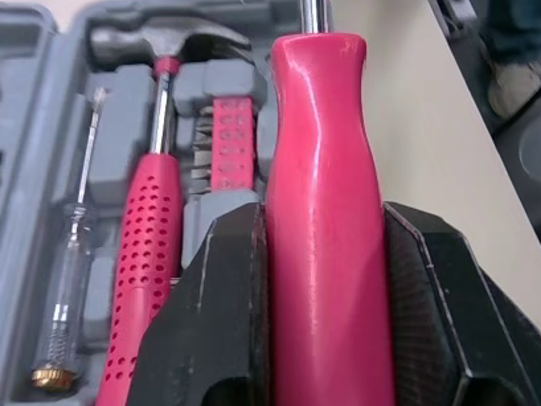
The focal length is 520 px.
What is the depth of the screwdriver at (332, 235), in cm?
8.4
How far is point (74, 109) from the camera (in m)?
0.221
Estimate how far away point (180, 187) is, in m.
0.202
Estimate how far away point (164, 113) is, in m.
0.217
